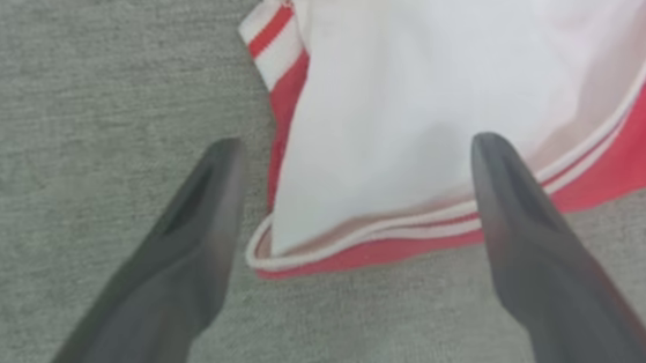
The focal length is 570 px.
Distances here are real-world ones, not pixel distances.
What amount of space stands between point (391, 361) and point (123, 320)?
10.9 centimetres

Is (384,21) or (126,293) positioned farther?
(384,21)

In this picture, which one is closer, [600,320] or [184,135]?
[600,320]

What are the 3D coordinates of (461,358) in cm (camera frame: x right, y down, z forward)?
(4.1, 5.2, 17.0)

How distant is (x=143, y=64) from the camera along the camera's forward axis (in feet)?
0.470

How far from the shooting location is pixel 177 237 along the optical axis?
84 mm

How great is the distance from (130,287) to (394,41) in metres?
0.079

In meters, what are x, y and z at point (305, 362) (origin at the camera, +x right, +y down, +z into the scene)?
(-0.004, 0.048, 0.163)

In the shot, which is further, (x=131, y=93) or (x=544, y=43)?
(x=131, y=93)

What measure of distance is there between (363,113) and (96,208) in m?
0.070

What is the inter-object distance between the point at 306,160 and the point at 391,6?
0.041 m

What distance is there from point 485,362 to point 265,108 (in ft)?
0.326

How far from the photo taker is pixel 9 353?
152 mm

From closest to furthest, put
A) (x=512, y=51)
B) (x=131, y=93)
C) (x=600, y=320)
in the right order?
(x=600, y=320) → (x=512, y=51) → (x=131, y=93)

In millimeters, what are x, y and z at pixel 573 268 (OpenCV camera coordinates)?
(33, 11, 73)

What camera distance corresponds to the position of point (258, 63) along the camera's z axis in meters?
0.142

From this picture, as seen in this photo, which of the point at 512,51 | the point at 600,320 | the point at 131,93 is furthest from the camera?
the point at 131,93

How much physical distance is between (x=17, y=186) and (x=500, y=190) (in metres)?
0.115

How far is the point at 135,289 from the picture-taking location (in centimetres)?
7.7

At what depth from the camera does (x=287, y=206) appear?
141 millimetres

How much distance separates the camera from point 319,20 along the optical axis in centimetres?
13.4

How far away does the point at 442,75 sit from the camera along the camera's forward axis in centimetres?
12.6

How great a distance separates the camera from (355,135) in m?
0.133
